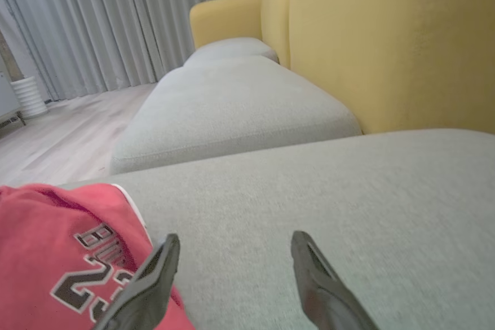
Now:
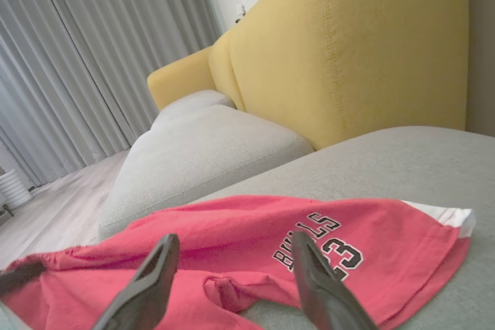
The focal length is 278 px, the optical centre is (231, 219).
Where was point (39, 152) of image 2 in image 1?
[62, 64]
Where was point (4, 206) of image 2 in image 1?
[18, 113]
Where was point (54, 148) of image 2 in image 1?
[78, 64]
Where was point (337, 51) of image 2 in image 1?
[430, 23]
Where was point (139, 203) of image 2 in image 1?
[160, 144]
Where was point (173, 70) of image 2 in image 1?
[221, 7]
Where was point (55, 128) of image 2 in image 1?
[83, 42]
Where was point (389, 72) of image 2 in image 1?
[479, 64]
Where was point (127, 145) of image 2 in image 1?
[154, 78]
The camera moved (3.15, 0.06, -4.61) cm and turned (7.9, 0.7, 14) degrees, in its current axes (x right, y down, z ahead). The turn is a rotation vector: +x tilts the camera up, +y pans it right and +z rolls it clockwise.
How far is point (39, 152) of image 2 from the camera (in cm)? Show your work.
Match in image 1: (62, 64)
Lens distortion: small
Corrected for the turn = (62, 64) rotated by (-7.9, -0.7, -14) degrees = (40, 152)
Disparity in x = 40 - 39 = 1 px, too small to triangulate
Depth by eye ≈ 342.8 cm
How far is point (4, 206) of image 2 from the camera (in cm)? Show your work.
Match in image 1: (18, 113)
Lens distortion: too large to triangulate
Depth by eye ≈ 266.4 cm
